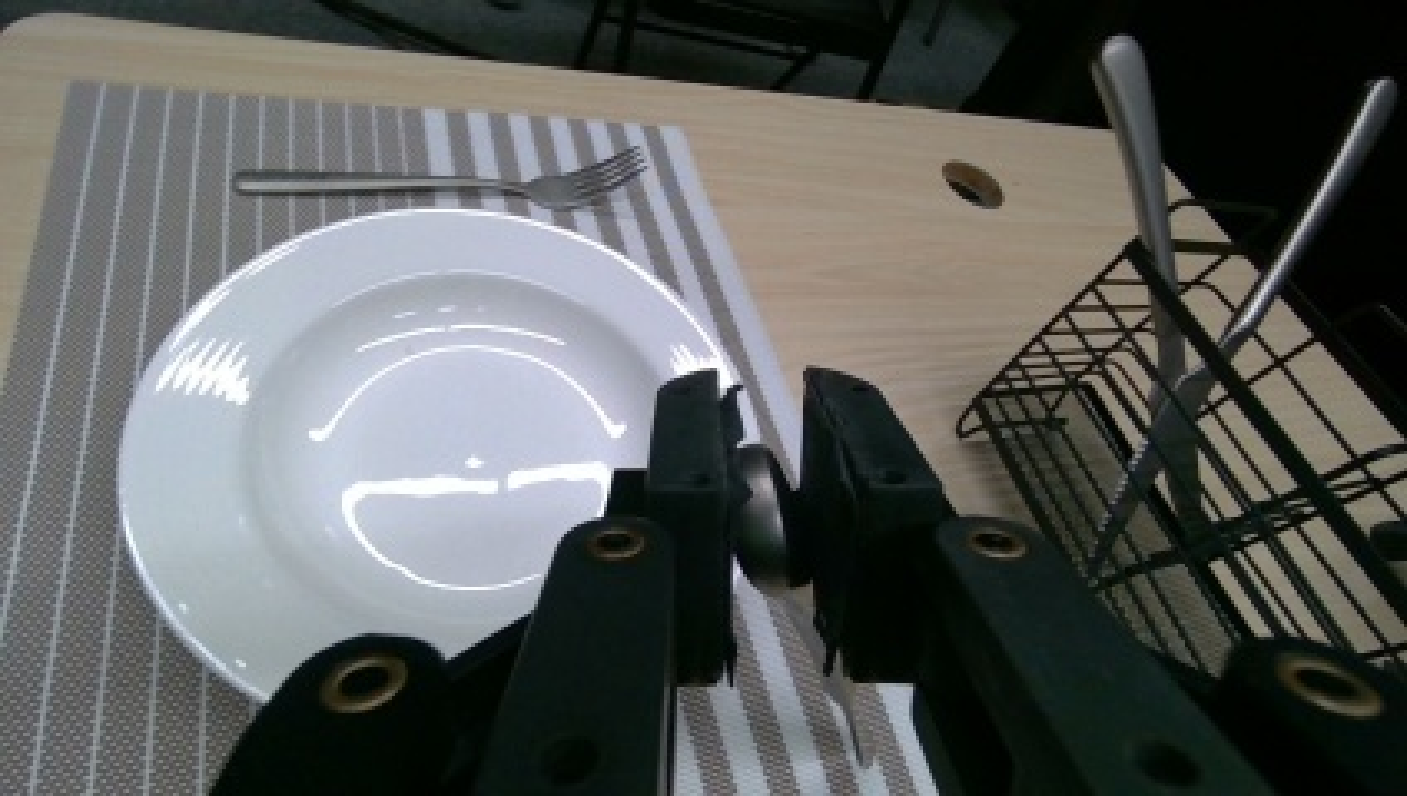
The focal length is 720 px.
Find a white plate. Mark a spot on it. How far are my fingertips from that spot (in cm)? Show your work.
Where the fingertips would meet: at (765, 446), depth ~ 11.4 cm
White plate: at (393, 406), depth ~ 28.1 cm
Forward = object depth - fingertip depth = 28.1 - 11.4 = 16.7 cm
Right of the fingertips ~ -13.1 cm
Down from the fingertips ~ -0.4 cm
Total distance = sqrt(forward**2 + right**2 + down**2) = sqrt(16.7**2 + (-13.1)**2 + (-0.4)**2) = 21.2 cm
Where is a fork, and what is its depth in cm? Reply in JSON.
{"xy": [572, 190], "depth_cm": 38.2}
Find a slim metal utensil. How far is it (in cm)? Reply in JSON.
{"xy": [1176, 422], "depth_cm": 29.0}
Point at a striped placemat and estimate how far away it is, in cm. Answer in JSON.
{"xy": [124, 721], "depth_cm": 20.8}
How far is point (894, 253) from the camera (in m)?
0.443
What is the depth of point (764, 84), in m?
1.688
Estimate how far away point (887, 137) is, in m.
0.518
